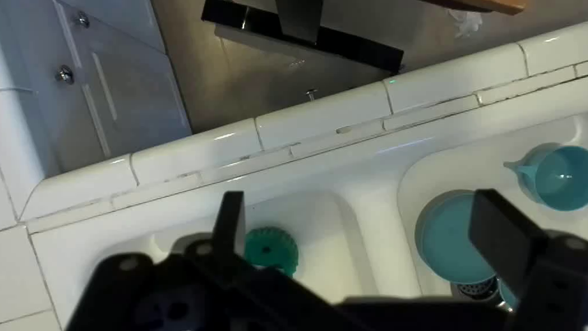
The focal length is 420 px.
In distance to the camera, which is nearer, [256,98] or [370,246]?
[370,246]

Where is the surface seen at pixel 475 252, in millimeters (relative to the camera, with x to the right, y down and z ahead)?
(291, 140, 695)

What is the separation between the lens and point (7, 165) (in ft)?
1.657

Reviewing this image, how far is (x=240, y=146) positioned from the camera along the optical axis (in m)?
0.491

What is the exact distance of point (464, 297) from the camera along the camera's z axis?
0.733m

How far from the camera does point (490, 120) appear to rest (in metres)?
0.494

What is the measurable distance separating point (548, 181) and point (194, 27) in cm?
109.8

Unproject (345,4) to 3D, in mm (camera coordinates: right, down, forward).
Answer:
(161, -511, 1335)

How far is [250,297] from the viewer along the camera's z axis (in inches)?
3.50

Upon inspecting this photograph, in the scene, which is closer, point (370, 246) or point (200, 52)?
point (370, 246)

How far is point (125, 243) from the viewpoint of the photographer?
52.9 cm

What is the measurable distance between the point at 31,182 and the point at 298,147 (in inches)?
12.97

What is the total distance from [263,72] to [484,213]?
127.1cm

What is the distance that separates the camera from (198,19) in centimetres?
135.3

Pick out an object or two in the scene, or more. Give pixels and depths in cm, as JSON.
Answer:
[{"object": "teal cup", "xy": [568, 178], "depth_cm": 67.7}]

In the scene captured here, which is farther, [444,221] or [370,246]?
[444,221]

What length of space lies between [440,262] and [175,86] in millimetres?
957

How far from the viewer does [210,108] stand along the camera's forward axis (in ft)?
4.544
